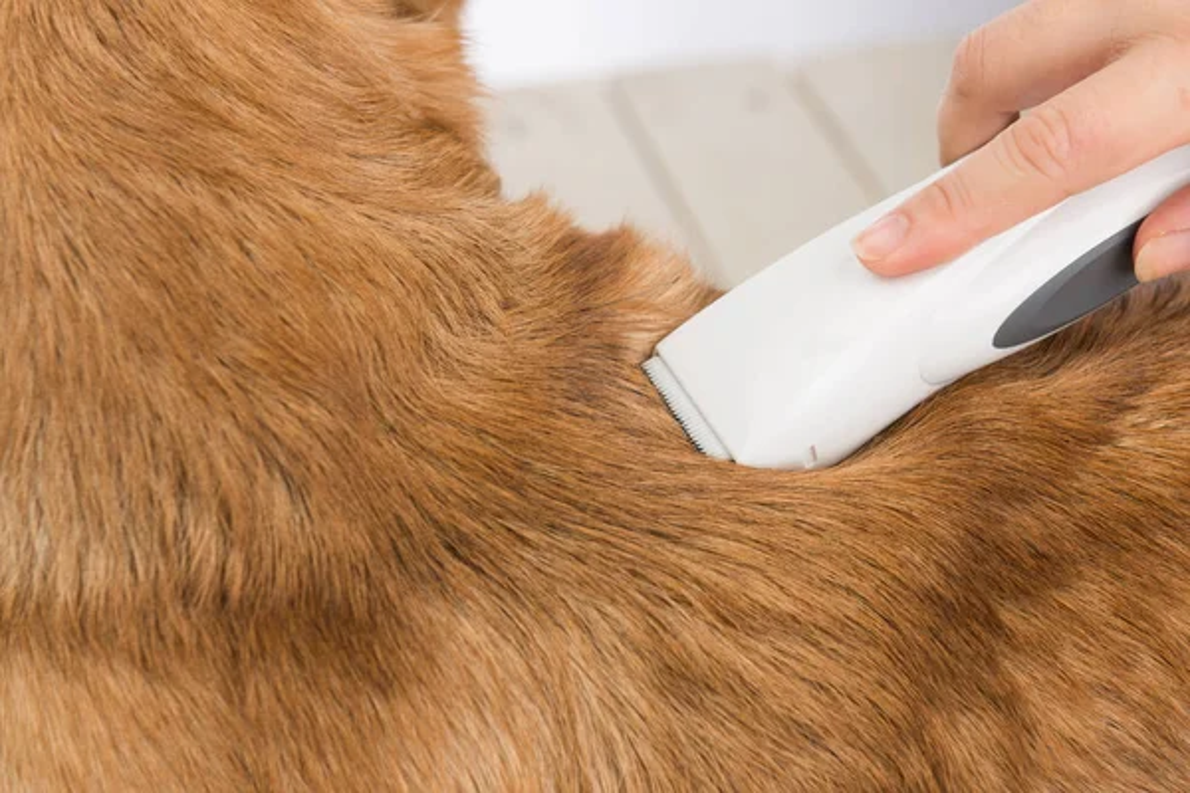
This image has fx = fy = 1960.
Please tell me the depth of the clipper blade as seen from the camera. I need it in centimeters. Answer: 64.1
How much does the clipper blade measure along its longest side (centimeters)? Answer: 4.0
